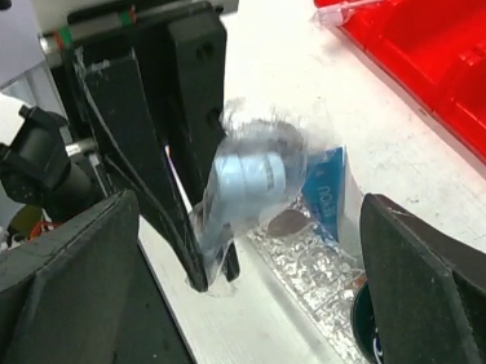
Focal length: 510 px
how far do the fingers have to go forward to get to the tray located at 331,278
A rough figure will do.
13 centimeters
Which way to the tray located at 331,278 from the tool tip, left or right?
right
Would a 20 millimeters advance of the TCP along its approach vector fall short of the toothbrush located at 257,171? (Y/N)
N
